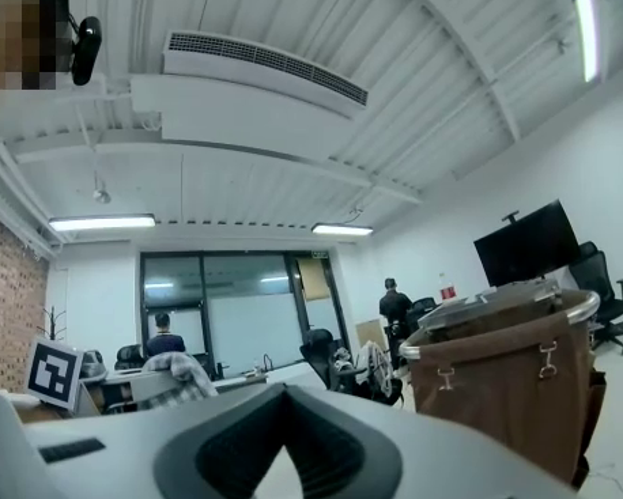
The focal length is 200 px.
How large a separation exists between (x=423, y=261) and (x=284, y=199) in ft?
8.497

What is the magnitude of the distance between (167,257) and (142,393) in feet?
11.229

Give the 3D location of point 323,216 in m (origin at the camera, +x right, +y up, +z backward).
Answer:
(0.207, 0.580, -3.669)

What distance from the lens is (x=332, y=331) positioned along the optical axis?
12.348 ft

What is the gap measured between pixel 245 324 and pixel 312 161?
2.552 m

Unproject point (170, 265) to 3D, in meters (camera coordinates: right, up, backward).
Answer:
(-2.246, -0.209, -2.833)

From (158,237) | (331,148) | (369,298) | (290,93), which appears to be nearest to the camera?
(290,93)

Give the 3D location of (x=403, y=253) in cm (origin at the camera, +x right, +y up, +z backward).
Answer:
(174.3, -4.9, -380.2)

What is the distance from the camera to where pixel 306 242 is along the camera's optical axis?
13.031 feet

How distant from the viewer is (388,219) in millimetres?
4096

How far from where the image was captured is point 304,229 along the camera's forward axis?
387.9 cm

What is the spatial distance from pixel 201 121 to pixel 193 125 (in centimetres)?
6.7

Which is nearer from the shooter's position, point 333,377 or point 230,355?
point 333,377

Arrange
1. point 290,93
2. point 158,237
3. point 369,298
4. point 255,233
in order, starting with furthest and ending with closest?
1. point 369,298
2. point 255,233
3. point 158,237
4. point 290,93

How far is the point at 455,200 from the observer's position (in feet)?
10.075

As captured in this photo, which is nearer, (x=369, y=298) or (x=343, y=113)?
(x=343, y=113)

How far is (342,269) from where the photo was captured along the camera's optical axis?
159.94 inches

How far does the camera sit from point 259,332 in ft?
10.108

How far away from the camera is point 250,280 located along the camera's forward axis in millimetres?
3402

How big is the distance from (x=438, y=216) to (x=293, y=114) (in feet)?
9.699

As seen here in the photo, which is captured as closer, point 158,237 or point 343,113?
point 343,113

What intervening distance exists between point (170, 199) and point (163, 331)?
162.6 centimetres

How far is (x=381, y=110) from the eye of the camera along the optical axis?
75.51 inches
